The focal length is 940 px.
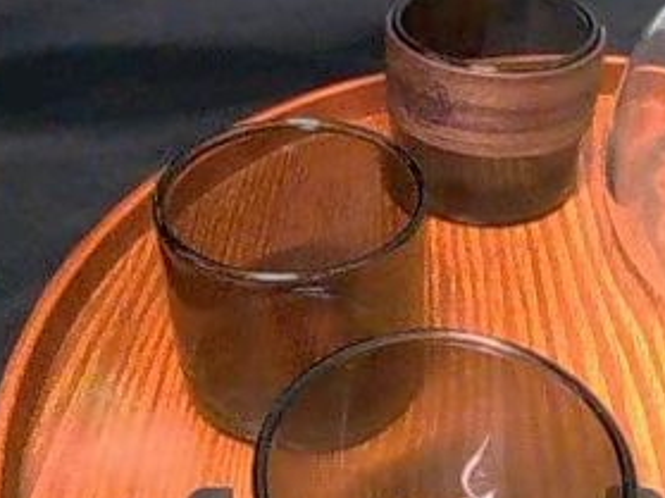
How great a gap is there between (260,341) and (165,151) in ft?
0.533

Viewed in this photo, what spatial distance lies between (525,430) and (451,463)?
0.066ft

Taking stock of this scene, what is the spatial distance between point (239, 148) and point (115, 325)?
0.067 metres

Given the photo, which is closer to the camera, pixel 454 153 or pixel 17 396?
pixel 17 396

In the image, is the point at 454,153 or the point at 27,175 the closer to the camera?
the point at 454,153

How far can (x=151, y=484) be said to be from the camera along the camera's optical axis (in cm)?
23.2

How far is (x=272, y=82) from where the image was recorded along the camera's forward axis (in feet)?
1.321

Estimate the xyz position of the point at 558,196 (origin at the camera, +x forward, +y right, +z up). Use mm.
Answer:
(310, 76, 18)

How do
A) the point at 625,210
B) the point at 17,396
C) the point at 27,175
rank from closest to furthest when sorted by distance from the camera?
the point at 17,396, the point at 625,210, the point at 27,175

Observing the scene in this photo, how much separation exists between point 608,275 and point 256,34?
8.72 inches

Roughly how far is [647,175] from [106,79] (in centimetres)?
24.6

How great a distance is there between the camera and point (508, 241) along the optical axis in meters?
0.306

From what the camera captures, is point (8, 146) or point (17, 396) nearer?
point (17, 396)

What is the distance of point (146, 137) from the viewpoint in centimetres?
37.0

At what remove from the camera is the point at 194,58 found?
423 mm

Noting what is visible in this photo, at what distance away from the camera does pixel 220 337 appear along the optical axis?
0.221 metres

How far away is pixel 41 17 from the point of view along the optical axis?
1.517 feet

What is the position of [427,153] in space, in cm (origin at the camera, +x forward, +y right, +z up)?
(30.4, 3.1, 3.1)

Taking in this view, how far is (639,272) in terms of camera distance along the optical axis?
0.897 feet

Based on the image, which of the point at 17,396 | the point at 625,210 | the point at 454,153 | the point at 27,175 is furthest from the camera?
the point at 27,175

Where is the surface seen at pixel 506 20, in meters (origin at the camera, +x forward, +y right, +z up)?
(0.333, 0.063, 0.082)

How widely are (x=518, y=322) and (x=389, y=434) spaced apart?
92 millimetres

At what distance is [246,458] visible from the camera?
237 millimetres
